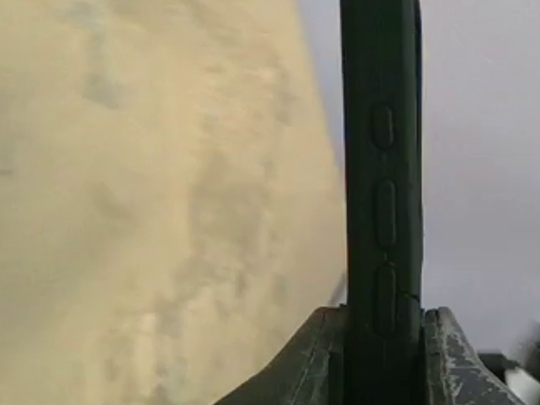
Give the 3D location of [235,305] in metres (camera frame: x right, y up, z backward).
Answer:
(-0.020, -0.068, -0.486)

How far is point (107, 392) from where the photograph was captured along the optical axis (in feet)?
1.165

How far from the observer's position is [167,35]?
0.461 metres

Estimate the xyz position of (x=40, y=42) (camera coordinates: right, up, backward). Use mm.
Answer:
(-101, 73, -355)

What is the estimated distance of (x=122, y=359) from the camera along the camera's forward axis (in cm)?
37.0

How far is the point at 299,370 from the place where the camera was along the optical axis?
0.104m

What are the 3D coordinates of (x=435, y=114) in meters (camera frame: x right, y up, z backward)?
(0.172, 0.092, -0.727)

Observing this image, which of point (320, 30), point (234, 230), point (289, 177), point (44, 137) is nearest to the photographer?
point (44, 137)

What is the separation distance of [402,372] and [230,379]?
0.374 m

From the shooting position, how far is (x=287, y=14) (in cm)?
68.0

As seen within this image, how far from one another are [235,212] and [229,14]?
0.505 ft

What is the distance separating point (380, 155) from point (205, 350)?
357mm

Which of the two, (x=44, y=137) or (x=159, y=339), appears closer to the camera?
(x=44, y=137)

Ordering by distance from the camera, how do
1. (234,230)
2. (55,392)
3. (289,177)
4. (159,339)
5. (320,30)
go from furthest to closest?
(320,30) → (289,177) → (234,230) → (159,339) → (55,392)

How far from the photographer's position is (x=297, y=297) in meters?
0.586

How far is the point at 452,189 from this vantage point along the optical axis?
75.1 cm

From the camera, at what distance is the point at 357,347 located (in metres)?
0.102

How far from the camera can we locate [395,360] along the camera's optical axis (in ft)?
0.334

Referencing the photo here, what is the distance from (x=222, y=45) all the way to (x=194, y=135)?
95mm

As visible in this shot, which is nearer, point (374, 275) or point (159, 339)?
point (374, 275)

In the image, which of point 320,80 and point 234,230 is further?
point 320,80

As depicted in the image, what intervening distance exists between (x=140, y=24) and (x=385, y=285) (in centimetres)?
36.5

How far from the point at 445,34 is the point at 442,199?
0.177m
